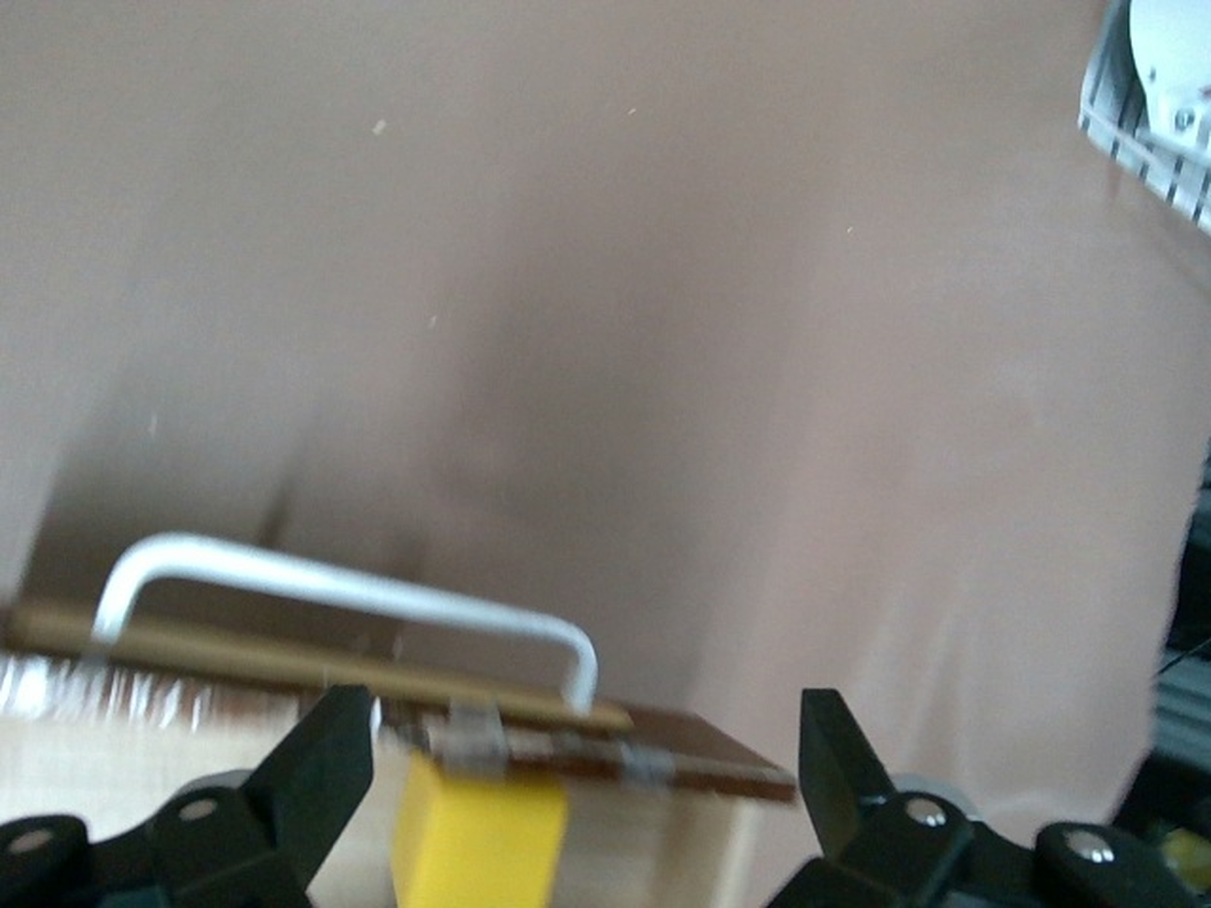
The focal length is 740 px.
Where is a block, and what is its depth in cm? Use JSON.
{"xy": [477, 840], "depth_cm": 25.1}
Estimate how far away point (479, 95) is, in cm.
40.3
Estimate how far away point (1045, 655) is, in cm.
60.3
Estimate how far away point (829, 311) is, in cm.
50.0
